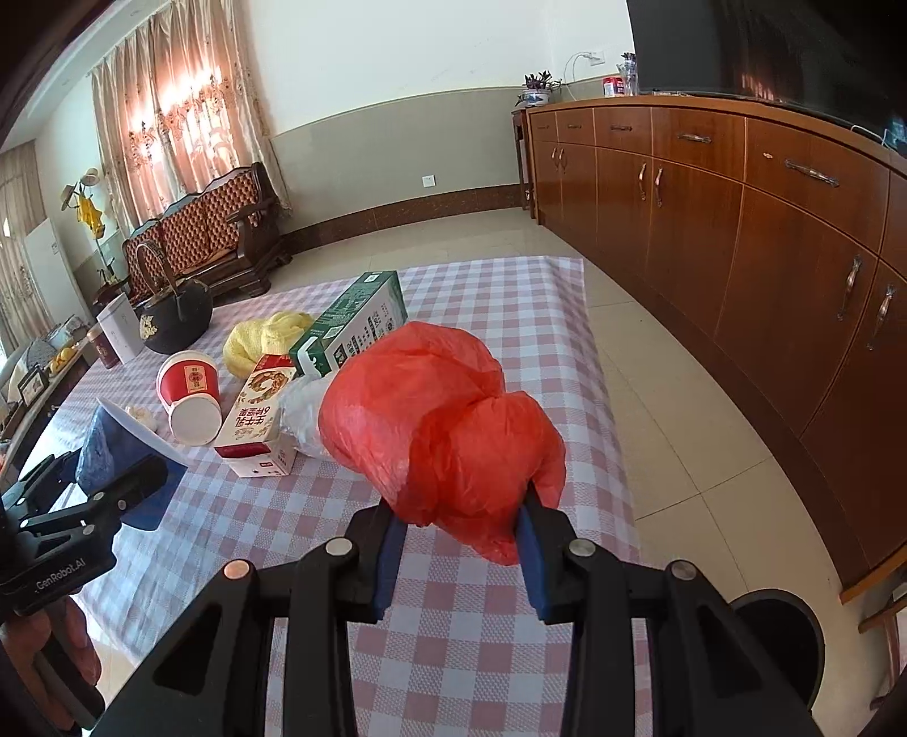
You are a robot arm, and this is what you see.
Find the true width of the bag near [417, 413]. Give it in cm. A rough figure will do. 7
